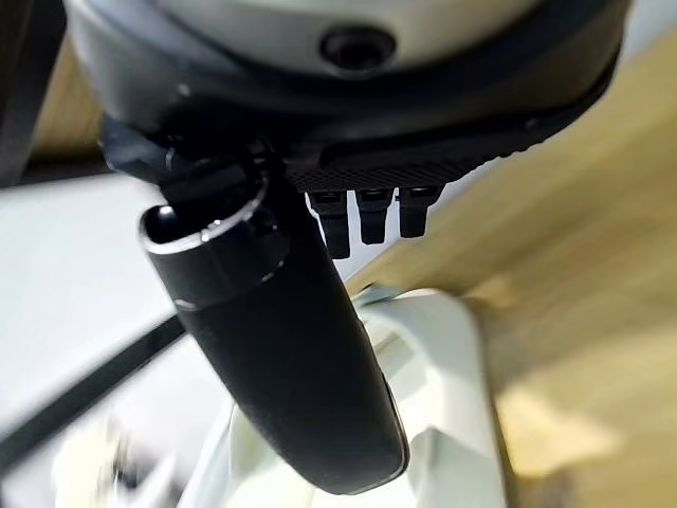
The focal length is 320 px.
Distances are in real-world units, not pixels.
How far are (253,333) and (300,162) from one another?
34mm

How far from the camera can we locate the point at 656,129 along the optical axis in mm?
163

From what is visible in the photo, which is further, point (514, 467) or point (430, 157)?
point (514, 467)

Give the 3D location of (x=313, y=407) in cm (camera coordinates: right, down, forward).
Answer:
(-0.5, 3.3, 7.2)

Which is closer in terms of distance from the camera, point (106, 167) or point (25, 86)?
point (25, 86)

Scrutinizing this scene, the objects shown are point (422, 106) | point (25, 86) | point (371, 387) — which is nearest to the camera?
point (422, 106)

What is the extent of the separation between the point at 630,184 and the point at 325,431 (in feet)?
0.670

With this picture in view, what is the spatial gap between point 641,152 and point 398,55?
200 mm

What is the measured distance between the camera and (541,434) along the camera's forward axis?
0.450 ft

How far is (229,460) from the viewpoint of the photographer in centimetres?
22.3

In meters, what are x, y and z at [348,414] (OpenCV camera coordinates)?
(0.003, 0.036, 0.076)

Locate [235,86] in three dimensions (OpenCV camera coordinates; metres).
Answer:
(-0.014, -0.025, 0.045)

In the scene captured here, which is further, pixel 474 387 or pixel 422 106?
pixel 474 387

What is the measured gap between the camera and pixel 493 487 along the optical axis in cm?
13.1

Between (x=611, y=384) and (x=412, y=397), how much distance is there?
86 millimetres

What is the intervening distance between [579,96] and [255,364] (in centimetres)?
7.4

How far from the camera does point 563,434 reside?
13.0cm

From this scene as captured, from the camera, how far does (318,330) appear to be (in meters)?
0.066

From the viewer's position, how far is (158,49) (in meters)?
0.041

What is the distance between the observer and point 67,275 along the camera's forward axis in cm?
31.7

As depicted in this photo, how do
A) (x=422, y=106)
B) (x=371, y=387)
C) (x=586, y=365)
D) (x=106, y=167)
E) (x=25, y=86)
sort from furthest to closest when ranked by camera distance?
(x=106, y=167) > (x=25, y=86) > (x=586, y=365) > (x=371, y=387) > (x=422, y=106)

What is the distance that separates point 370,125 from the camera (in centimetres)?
5.2

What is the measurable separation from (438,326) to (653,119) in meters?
0.153
